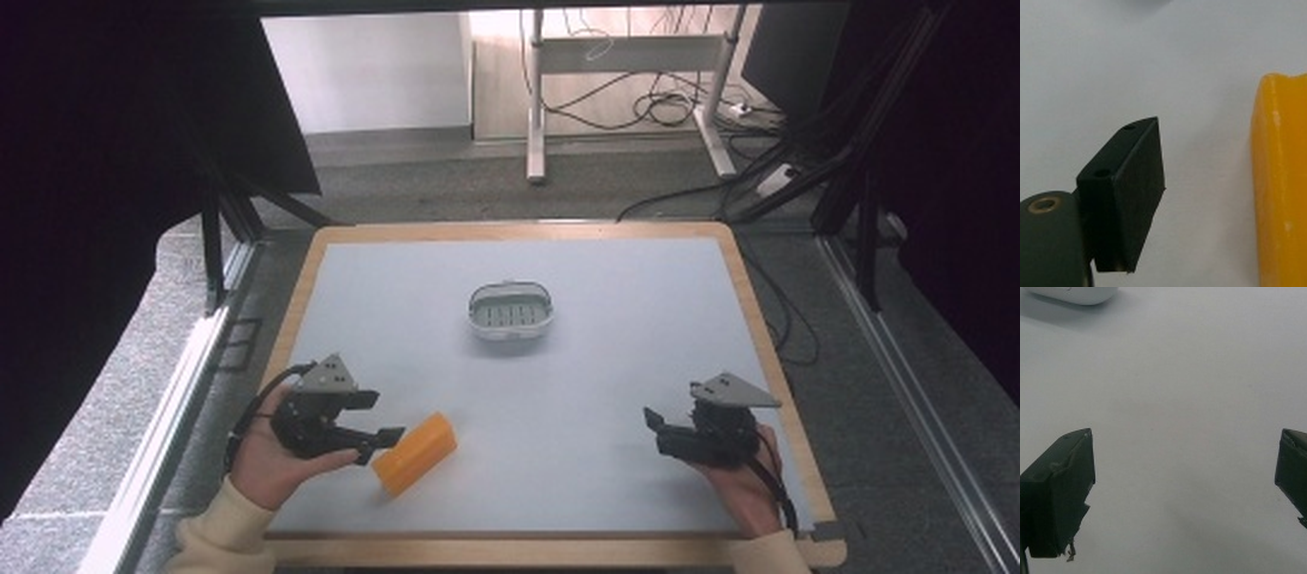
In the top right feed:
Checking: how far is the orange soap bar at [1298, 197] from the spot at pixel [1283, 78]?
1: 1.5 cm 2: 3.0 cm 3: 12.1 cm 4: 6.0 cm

4

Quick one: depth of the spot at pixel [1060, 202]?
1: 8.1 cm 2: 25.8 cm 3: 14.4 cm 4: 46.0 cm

1

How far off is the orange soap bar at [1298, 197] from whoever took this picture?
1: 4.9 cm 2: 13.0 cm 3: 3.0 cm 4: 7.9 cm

2

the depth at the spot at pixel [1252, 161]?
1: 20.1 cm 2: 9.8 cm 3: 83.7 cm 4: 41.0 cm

1

